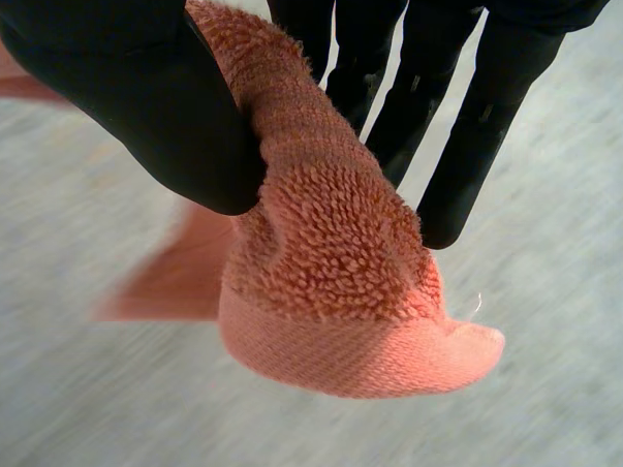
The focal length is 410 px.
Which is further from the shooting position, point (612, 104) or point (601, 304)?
point (612, 104)

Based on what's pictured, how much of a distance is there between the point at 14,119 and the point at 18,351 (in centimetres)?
42.5

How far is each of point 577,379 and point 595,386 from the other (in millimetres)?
22

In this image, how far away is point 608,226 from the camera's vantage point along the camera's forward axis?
0.577m

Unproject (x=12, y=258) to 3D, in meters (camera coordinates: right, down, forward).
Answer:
(-0.440, 0.037, 0.592)

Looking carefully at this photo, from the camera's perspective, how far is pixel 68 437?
48.7cm

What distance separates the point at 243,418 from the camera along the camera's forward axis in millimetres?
495

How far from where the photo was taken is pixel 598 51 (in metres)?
0.704

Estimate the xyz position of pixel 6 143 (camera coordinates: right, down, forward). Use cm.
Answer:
(-52.2, -15.5, 68.9)

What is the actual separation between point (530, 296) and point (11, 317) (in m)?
0.707

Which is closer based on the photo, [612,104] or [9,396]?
[9,396]

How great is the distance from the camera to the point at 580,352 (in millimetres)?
512

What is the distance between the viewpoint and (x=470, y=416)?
0.489m

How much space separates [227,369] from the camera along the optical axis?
0.521 metres

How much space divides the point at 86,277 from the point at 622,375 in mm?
720

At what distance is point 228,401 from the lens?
19.85 inches

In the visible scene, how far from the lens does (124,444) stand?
48.3cm

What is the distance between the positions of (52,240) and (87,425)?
27.6cm

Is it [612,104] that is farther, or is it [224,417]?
[612,104]

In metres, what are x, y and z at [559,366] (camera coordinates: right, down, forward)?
(0.311, 0.167, 0.507)

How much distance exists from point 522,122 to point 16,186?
0.826 meters
